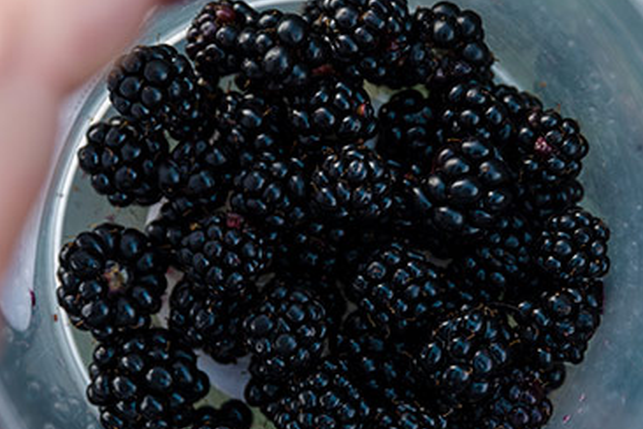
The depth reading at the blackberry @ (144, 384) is 23.9 centimetres.
